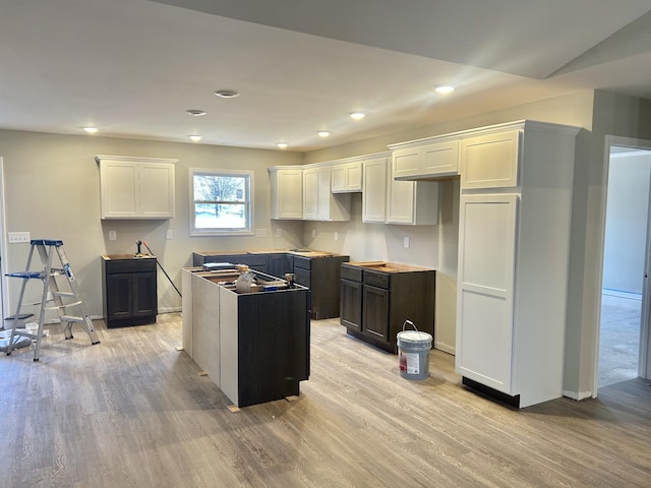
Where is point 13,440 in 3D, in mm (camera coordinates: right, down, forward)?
(-2043, 1290, 2990)

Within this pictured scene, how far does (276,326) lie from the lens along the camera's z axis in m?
3.60

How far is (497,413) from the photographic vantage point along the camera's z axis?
3.46 metres

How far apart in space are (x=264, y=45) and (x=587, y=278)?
298 centimetres

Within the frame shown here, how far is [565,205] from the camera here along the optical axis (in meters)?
3.61

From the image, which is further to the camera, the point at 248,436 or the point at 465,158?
the point at 465,158

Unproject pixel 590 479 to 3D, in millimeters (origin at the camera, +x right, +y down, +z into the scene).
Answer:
(1512, 1344, 2604)

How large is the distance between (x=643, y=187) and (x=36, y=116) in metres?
9.60

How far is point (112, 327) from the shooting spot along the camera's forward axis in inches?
230

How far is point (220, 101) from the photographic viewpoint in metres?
4.08

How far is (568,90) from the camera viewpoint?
358cm

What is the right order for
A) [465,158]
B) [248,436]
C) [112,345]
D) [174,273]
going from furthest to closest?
[174,273]
[112,345]
[465,158]
[248,436]

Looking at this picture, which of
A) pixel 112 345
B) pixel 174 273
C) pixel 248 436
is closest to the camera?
pixel 248 436

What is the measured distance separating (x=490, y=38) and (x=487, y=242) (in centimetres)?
154

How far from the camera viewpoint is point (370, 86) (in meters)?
3.58

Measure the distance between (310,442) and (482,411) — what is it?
54.9 inches

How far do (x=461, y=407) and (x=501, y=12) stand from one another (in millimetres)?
2760

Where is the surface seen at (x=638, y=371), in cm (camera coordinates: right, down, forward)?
(294, 120, 429)

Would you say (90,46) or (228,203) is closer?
(90,46)

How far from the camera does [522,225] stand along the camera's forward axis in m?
3.38

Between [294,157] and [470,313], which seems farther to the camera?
[294,157]

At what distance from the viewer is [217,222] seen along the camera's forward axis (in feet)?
23.4

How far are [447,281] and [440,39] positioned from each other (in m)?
2.86
